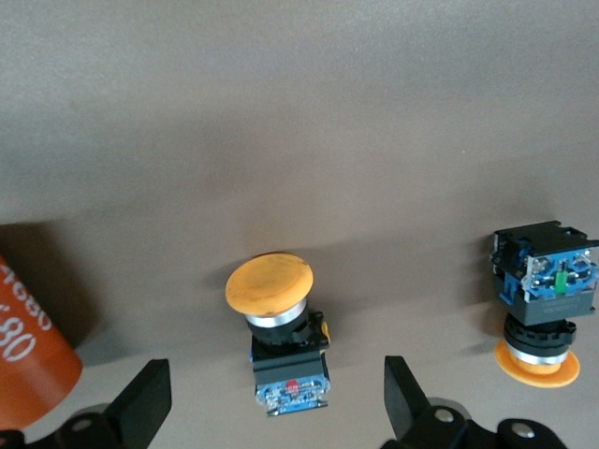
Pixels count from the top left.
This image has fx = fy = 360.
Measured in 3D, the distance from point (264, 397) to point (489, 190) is 147mm.
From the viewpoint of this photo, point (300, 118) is 150mm away.
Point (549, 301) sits 168mm from the camera.
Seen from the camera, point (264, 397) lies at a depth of 175mm.
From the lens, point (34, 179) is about 150mm away.
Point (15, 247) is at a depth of 163mm.
